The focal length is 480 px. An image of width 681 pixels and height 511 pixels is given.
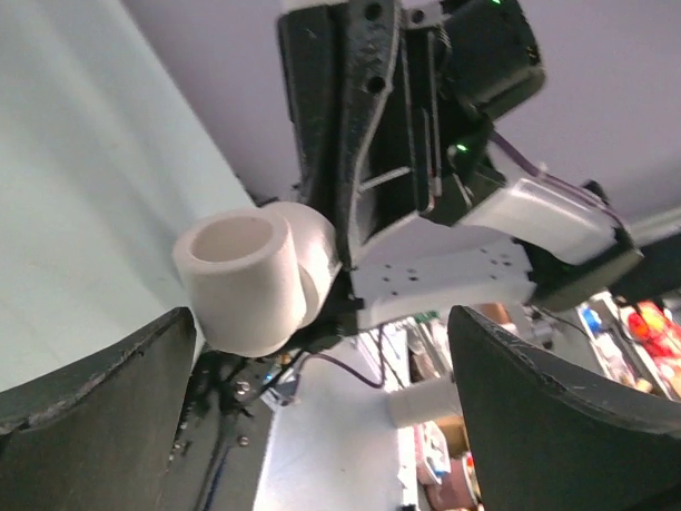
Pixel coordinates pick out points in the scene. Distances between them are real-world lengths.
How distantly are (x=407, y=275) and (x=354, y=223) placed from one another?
0.35 m

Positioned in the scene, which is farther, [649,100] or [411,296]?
[649,100]

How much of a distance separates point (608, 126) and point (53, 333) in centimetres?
76.1

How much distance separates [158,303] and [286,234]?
378 millimetres

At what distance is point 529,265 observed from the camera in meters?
0.52

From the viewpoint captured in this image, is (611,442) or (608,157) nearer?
(611,442)

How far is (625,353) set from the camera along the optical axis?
413.0 centimetres

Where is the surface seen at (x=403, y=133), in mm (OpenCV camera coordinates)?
(29, -57, 224)

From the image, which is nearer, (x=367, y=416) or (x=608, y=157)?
(x=608, y=157)

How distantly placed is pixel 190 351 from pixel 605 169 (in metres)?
0.79

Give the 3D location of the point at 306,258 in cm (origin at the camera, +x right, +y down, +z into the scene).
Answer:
(-1.1, 0.1, 15.7)

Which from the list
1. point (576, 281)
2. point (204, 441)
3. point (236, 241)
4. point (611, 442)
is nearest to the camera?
point (611, 442)

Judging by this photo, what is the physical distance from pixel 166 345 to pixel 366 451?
73.7cm

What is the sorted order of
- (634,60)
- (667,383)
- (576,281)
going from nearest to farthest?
(576,281)
(634,60)
(667,383)

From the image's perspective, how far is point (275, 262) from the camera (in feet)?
0.42

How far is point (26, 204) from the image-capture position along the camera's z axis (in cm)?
36.7

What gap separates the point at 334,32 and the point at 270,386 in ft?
1.44

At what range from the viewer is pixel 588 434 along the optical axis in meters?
0.07

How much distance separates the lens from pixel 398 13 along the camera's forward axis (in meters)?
0.21

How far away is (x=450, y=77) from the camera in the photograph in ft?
0.94

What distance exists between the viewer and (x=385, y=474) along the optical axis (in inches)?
32.31

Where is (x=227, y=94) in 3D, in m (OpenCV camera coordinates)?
(-0.179, -0.255, 0.750)

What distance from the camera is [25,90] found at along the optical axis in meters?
0.41
